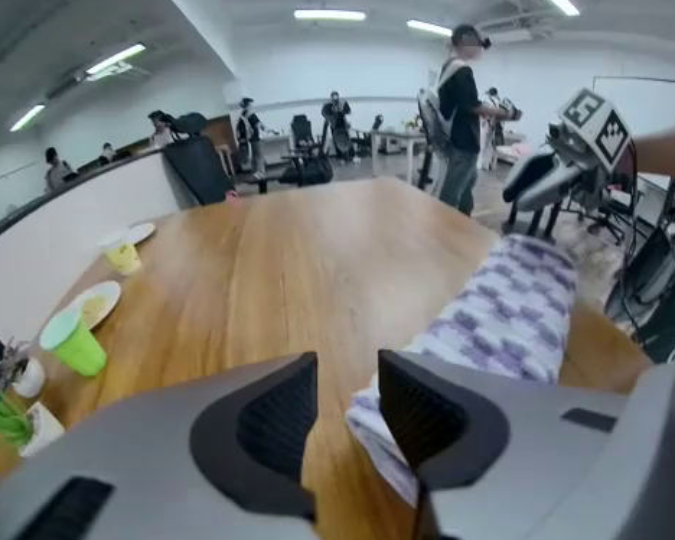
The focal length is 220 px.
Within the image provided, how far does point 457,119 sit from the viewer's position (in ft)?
3.599

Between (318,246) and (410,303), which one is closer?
(410,303)

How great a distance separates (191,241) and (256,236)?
6.74 inches

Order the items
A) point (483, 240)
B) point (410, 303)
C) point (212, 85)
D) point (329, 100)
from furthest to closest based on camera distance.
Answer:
point (329, 100) → point (212, 85) → point (483, 240) → point (410, 303)

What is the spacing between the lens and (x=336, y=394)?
198 millimetres

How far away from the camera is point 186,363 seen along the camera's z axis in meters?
0.225

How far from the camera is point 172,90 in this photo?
3.019 metres

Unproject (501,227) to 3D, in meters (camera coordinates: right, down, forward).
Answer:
(1.683, -0.410, 1.860)

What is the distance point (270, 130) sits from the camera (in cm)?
435.5

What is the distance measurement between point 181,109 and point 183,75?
72.8 centimetres

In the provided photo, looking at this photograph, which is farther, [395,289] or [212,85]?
[212,85]

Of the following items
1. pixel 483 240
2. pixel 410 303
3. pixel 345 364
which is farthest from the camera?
pixel 483 240

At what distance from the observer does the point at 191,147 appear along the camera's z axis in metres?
0.985

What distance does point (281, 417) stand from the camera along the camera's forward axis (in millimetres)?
85

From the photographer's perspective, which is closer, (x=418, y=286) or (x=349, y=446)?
(x=349, y=446)

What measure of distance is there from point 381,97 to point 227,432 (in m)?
6.186

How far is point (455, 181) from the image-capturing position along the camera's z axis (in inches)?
56.51

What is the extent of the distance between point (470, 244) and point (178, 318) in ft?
1.713

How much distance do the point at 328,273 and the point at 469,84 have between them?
1.535 meters

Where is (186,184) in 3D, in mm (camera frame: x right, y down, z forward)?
(-817, -445, 979)

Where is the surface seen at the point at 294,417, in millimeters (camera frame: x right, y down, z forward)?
(-20, 71, 93)

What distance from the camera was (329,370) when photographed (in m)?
0.220

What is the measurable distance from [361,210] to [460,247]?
0.861 feet
